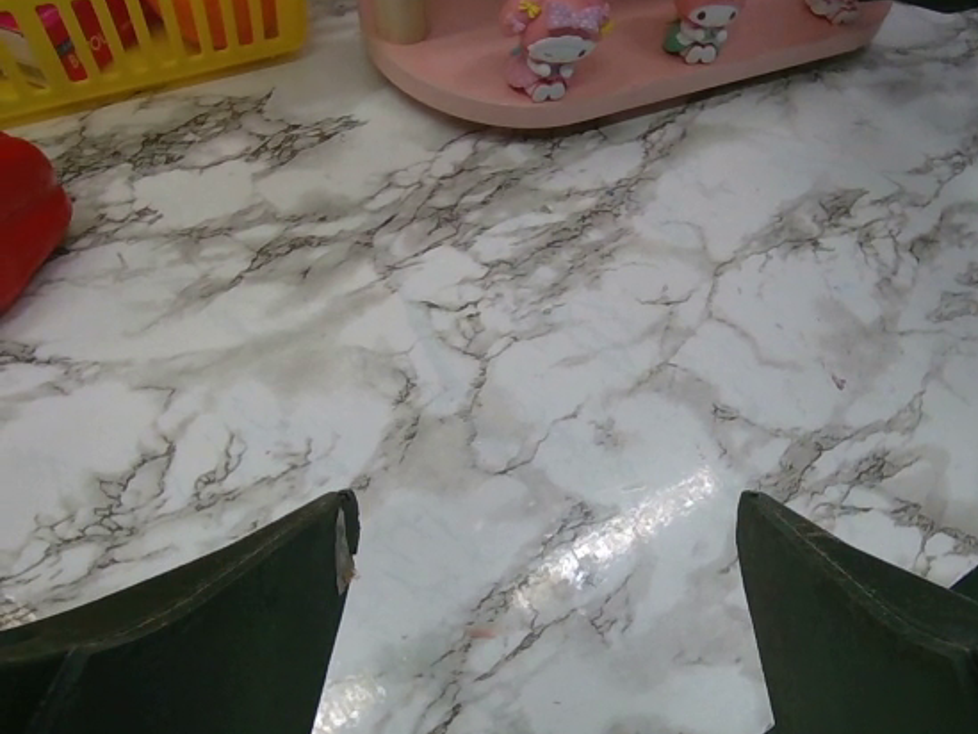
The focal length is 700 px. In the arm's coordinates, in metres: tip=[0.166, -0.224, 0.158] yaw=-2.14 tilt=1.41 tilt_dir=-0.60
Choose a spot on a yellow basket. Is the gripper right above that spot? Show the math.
Yellow basket: pixel (81, 48)
Where the gripper would land: (499, 658)
Gap right in the picture ≈ -0.224 m
Gap up in the picture ≈ 0.274 m
Picture right, in the arm's axes = (cos(yaw), sin(yaw)) = (cos(-2.14), sin(-2.14)) = (-0.539, -0.842)
Picture up, in the arm's axes = (-sin(yaw), cos(yaw)) = (0.842, -0.539)
Move = gap right × picture right + gap up × picture up = -0.224 × (-0.539, -0.842) + 0.274 × (0.842, -0.539) = (0.351, 0.041) m
New position = tip + move = (0.166, -0.224) + (0.351, 0.041) = (0.517, -0.183) m
Distance to move = √(0.351² + 0.041²) = 0.353 m
Lined up (within 0.02 m)? 0.353 ≥ 0.02, so no
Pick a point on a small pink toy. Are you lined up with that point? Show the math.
Small pink toy: pixel (560, 24)
Where the gripper would land: (499, 658)
Gap right in the picture ≈ 0.009 m
Gap up in the picture ≈ 0.283 m
Picture right, in the arm's axes = (cos(yaw), sin(yaw)) = (cos(-2.14), sin(-2.14)) = (-0.539, -0.842)
Picture up, in the arm's axes = (-sin(yaw), cos(yaw)) = (0.842, -0.539)
Move = gap right × picture right + gap up × picture up = 0.009 × (-0.539, -0.842) + 0.283 × (0.842, -0.539) = (0.233, -0.160) m
New position = tip + move = (0.166, -0.224) + (0.233, -0.160) = (0.399, -0.384) m
Distance to move = √(0.233² + (-0.160)²) = 0.283 m
Lined up (within 0.02 m)? 0.283 ≥ 0.02, so no
